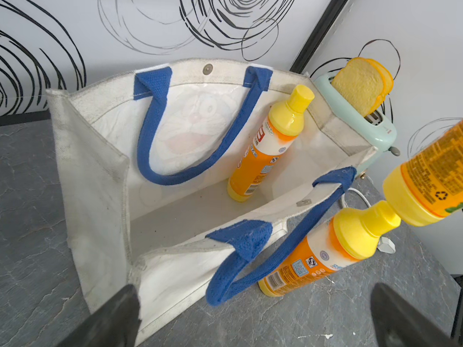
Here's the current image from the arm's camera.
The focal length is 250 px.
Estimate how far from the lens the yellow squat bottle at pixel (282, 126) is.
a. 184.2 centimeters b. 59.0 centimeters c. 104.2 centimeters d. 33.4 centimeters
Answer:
d. 33.4 centimeters
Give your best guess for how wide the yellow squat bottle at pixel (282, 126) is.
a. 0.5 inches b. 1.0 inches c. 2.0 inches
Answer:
c. 2.0 inches
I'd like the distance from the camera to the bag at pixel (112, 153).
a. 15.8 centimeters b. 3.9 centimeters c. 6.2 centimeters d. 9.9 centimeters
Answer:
a. 15.8 centimeters
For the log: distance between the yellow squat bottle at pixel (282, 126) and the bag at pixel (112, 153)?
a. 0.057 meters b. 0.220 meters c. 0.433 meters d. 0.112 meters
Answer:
b. 0.220 meters
